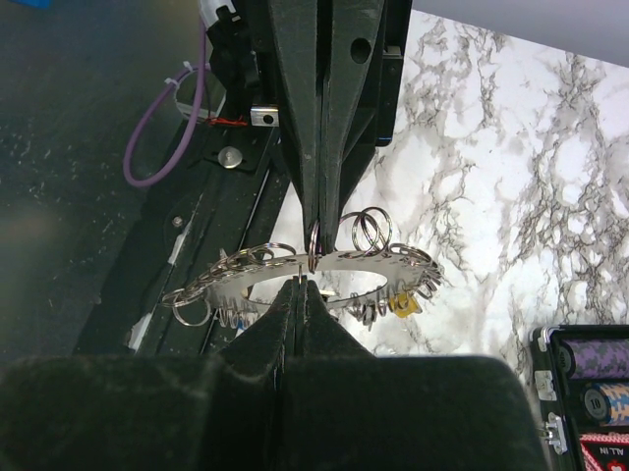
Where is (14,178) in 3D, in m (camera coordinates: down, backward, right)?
(-0.071, -0.453, -0.360)

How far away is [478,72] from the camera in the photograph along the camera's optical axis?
0.558 metres

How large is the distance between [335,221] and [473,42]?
555 millimetres

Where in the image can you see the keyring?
(360,259)

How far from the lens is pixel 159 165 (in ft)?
1.544

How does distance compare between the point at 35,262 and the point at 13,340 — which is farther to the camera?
the point at 35,262

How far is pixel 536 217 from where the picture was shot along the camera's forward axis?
1.584 ft

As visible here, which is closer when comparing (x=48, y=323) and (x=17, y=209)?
(x=48, y=323)

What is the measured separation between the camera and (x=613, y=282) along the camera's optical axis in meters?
0.460

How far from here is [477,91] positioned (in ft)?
1.790

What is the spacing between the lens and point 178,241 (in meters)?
0.439

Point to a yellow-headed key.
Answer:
(404, 304)

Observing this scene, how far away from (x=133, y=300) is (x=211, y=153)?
19.6cm

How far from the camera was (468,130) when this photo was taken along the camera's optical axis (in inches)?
20.52

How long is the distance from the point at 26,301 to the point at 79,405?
47.7 centimetres

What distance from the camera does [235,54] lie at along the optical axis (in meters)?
0.376

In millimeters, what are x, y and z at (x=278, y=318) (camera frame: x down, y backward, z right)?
(22, -105, -10)

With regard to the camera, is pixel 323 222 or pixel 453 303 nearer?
pixel 323 222

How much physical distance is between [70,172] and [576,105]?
685 millimetres
